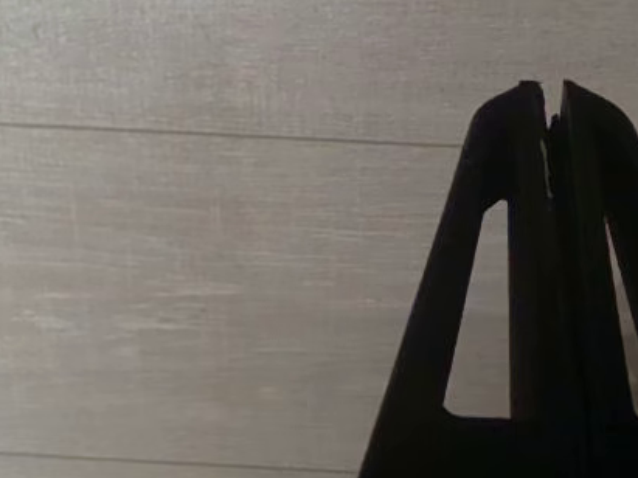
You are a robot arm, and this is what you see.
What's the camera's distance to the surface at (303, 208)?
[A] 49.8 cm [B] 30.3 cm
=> [A] 49.8 cm
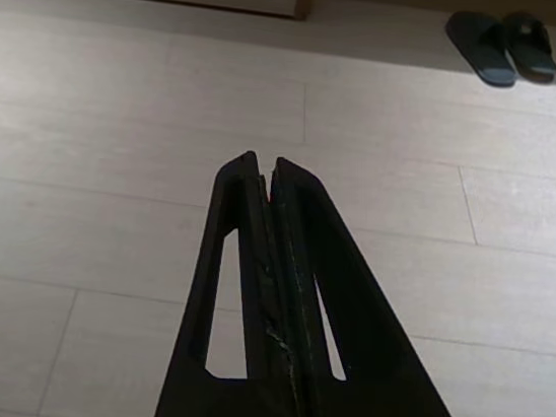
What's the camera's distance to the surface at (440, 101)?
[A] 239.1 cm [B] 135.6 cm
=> [B] 135.6 cm
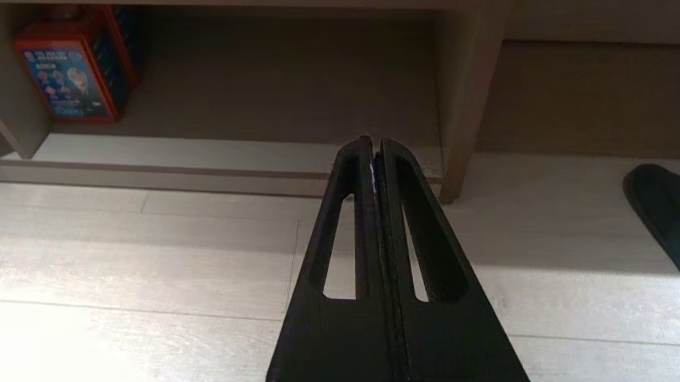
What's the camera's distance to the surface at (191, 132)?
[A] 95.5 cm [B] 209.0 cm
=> [A] 95.5 cm
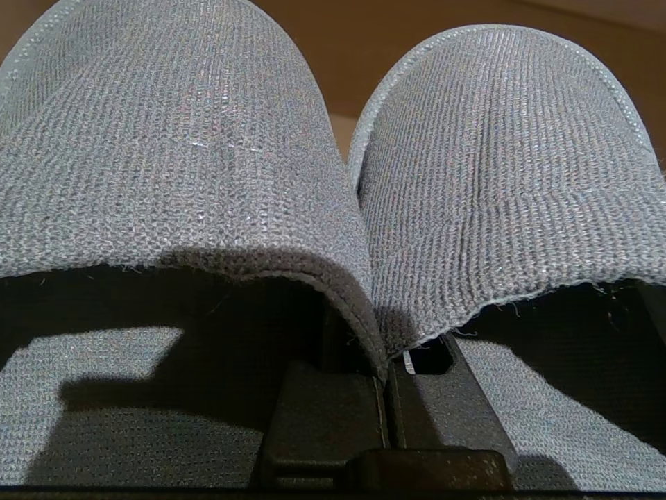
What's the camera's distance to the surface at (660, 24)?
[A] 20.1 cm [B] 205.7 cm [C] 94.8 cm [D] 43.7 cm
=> [C] 94.8 cm
